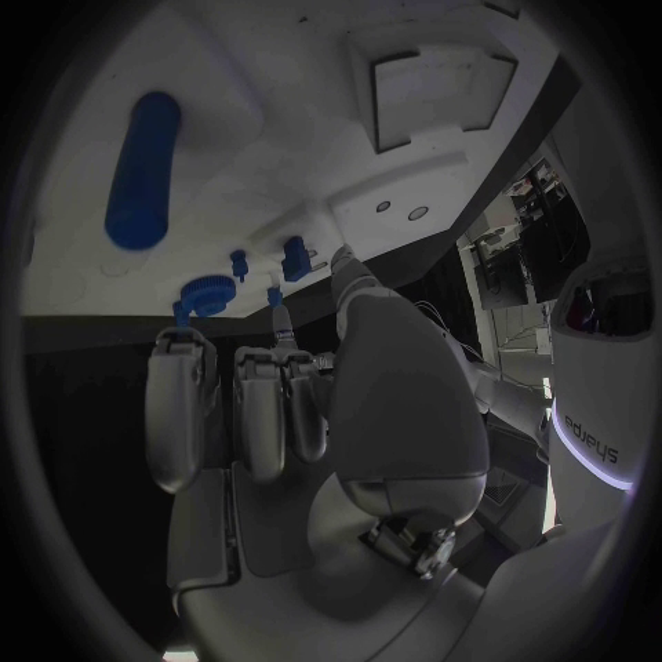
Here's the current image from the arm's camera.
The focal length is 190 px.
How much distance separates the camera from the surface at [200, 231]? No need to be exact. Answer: Approximately 10 cm
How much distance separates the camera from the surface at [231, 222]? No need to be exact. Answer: Approximately 11 cm
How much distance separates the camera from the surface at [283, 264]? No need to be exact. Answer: Approximately 14 cm
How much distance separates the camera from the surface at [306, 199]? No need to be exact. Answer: Approximately 12 cm
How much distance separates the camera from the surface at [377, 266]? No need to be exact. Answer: Approximately 33 cm
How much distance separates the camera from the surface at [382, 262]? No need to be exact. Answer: Approximately 31 cm
